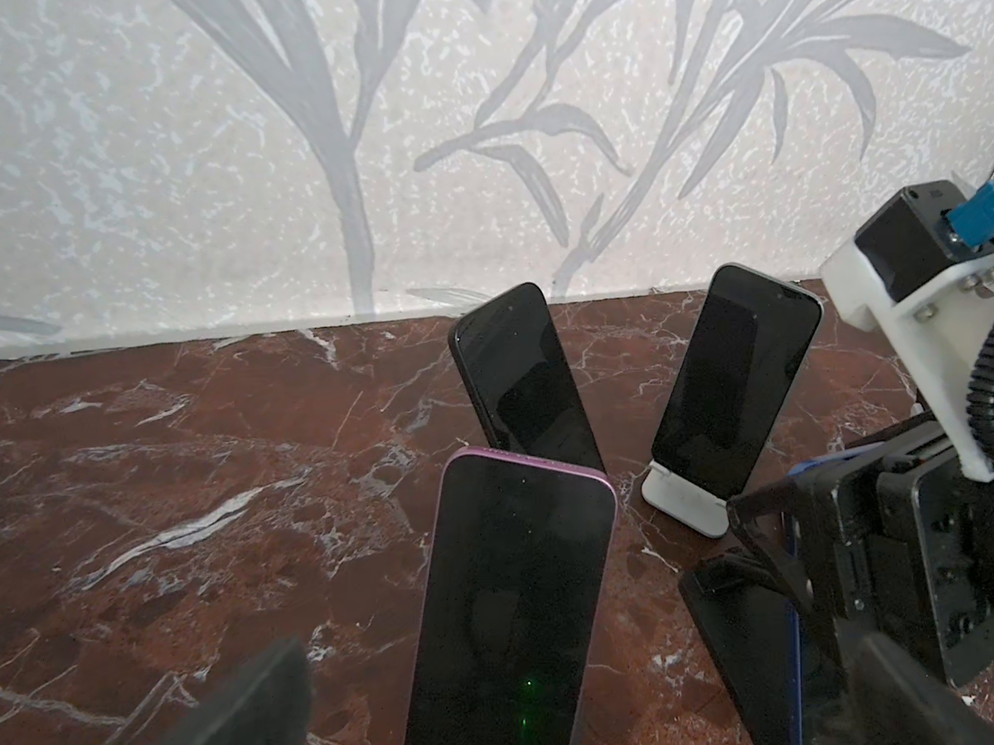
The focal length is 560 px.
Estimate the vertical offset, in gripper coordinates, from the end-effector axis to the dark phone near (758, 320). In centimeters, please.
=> Go 6 centimeters down.
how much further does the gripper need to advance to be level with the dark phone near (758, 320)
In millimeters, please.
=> Around 263 millimeters to go.
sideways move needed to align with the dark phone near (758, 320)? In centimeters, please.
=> 11 centimeters right.
